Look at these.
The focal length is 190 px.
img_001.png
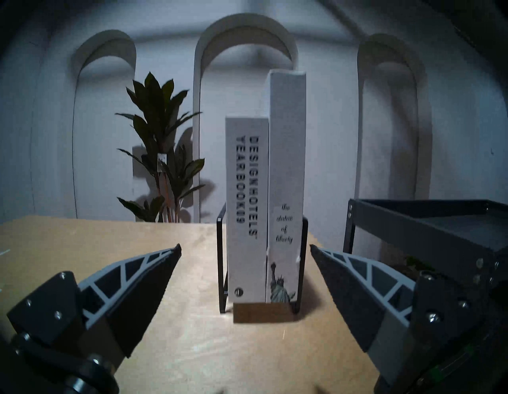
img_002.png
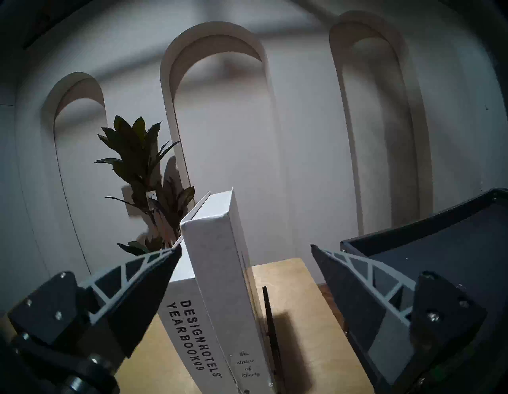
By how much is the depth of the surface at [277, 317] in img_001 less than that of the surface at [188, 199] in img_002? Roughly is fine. 1.1 m.
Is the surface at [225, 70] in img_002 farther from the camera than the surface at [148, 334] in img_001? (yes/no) Yes.
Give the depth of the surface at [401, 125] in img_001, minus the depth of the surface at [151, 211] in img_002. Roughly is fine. 0.3 m.
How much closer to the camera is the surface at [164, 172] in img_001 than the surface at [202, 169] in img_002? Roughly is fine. 0.3 m.
